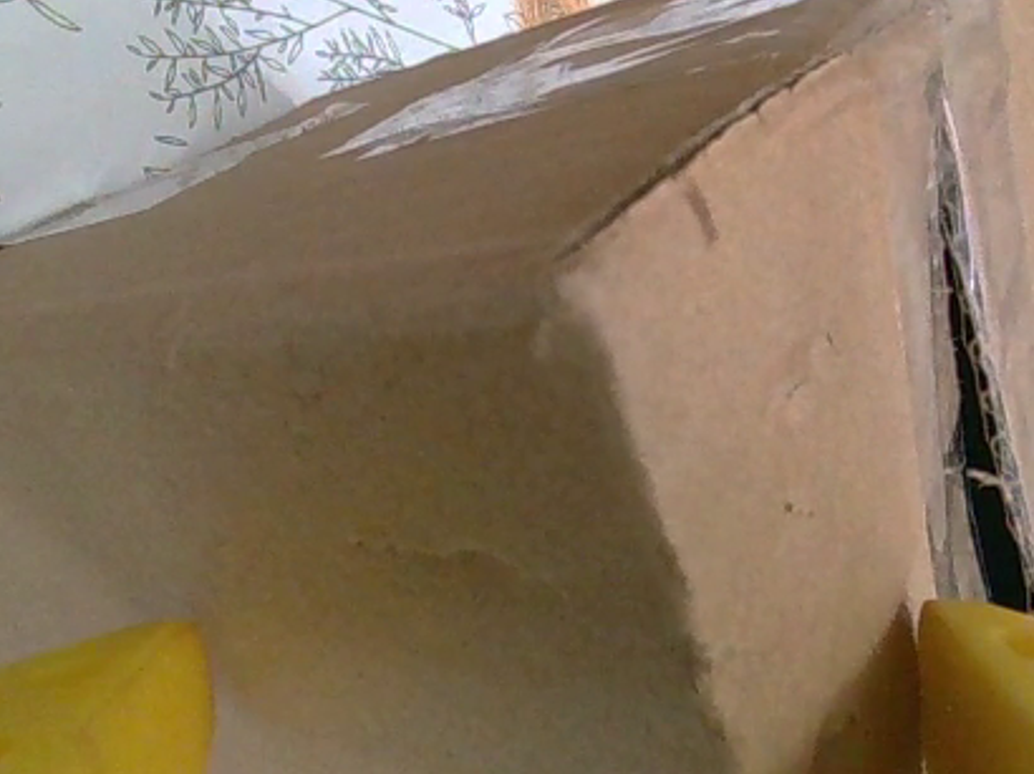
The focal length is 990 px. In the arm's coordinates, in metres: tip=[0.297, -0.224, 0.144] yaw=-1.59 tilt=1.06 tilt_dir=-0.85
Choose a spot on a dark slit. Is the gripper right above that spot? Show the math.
Dark slit: pixel (977, 450)
Where the gripper would land: (547, 661)
Gap right in the image ≈ 0.040 m
Gap up in the image ≈ 0.020 m
Image right, in the arm's axes = (cos(yaw), sin(yaw)) = (cos(-1.59), sin(-1.59)) = (-0.019, -1.000)
Image up, in the arm's axes = (-sin(yaw), cos(yaw)) = (1.000, -0.019)
Move = gap right × image right + gap up × image up = 0.040 × (-0.019, -1.000) + 0.020 × (1.000, -0.019) = (0.019, -0.040) m
Target = tip + move = (0.297, -0.224) + (0.019, -0.040) = (0.316, -0.264) m
Distance to move = √(0.019² + (-0.040)²) = 0.044 m
Lined up (within 0.02 m)? 0.044 ≥ 0.02, so no
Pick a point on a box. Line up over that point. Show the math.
Box: pixel (470, 450)
Where the gripper would land: (547, 661)
Gap right in the image ≈ -0.030 m
Gap up in the image ≈ 0.019 m
Image right, in the arm's axes = (cos(yaw), sin(yaw)) = (cos(-1.59), sin(-1.59)) = (-0.019, -1.000)
Image up, in the arm's axes = (-sin(yaw), cos(yaw)) = (1.000, -0.019)
Move = gap right × image right + gap up × image up = -0.030 × (-0.019, -1.000) + 0.019 × (1.000, -0.019) = (0.020, 0.030) m
Target = tip + move = (0.297, -0.224) + (0.020, 0.030) = (0.317, -0.194) m
Distance to move = √(0.020² + 0.030²) = 0.036 m
Lined up already (within 0.02 m)? 0.036 ≥ 0.02, so no
